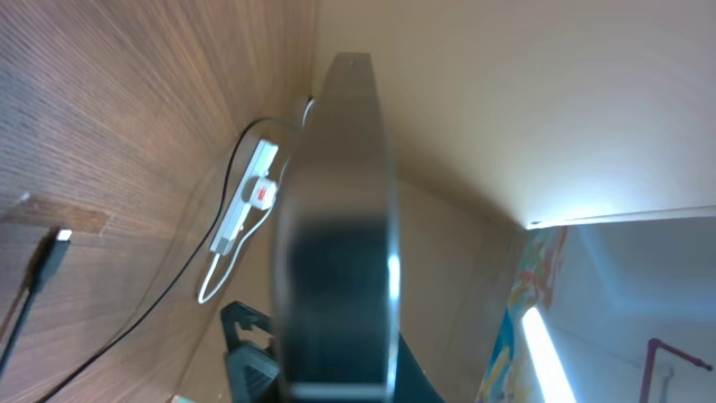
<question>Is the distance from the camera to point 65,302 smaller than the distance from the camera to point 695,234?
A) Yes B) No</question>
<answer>A</answer>
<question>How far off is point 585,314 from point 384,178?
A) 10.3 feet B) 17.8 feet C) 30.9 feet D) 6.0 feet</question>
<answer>A</answer>
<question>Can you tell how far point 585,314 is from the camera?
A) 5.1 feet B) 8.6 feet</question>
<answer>B</answer>
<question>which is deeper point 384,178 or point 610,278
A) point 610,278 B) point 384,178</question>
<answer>A</answer>
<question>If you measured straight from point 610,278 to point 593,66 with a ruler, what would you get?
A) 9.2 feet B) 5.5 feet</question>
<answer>A</answer>
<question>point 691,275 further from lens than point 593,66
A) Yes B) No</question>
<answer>A</answer>
